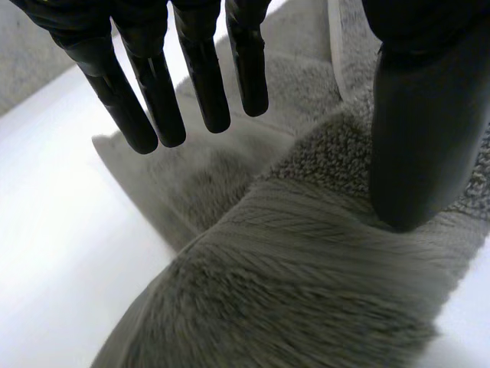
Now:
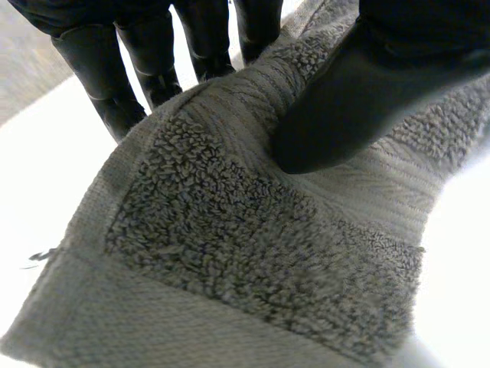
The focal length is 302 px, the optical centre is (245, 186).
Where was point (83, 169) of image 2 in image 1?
[42, 193]
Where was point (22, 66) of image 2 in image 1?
out of view
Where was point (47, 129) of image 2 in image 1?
[5, 151]
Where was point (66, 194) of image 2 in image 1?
[24, 221]
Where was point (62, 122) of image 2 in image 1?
[22, 142]
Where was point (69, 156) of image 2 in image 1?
[28, 179]
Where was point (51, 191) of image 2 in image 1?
[7, 219]
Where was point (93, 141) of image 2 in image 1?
[54, 163]
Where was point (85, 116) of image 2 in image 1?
[46, 136]
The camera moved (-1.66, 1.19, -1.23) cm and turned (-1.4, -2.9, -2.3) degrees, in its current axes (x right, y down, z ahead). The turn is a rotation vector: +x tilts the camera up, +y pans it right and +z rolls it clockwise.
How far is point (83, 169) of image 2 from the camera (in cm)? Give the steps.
Same point in image 1: (42, 193)
Lens distortion: small
Corrected for the turn = (42, 193) rotated by (1.4, 2.9, 2.3) degrees = (63, 178)
Shift in x = 63 - 83 = -20 px
Pixels from centre = 63 - 245 = -182 px
Depth = (focal length * move right - pixels from centre * move ahead) / shift = (302 * (-1.66) - (-182) * (-1.23)) / (-20) = (-501.32 - 223.86) / (-20) = -725.18 / (-20) = 36.3 cm
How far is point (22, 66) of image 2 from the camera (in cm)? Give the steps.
Same point in image 1: out of view, so can't triangulate
Depth ~ 56.8 cm
